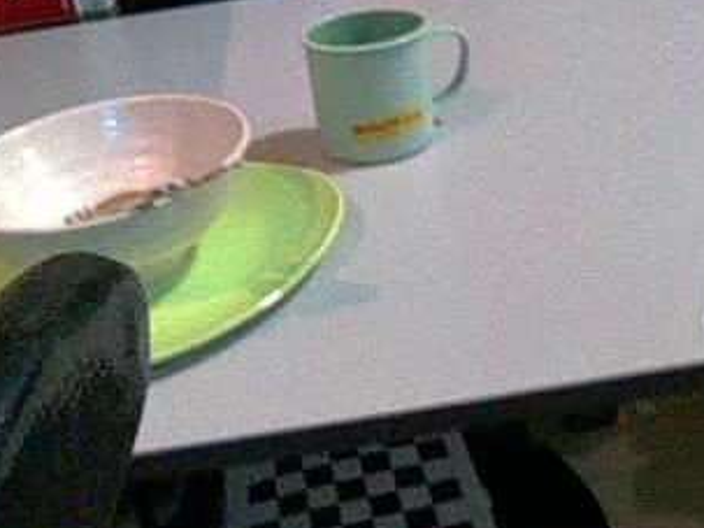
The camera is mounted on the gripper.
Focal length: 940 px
The distance from the camera to pixel 417,224 minus the distance to pixel 124,238 comes out to 81 millimetres.
Of the two, pixel 289,501 and pixel 142,145, the farther is pixel 289,501.
The range from the camera to pixel 3,15 is 1017 millimetres.
In terms of distance to the camera, between pixel 386,503 and pixel 437,310 the larger belongs to pixel 386,503.
The distance from pixel 142,145 to pixel 289,501 is 564 millimetres.
The segment joining pixel 124,238 and pixel 437,310 has a length of 141 millimetres.
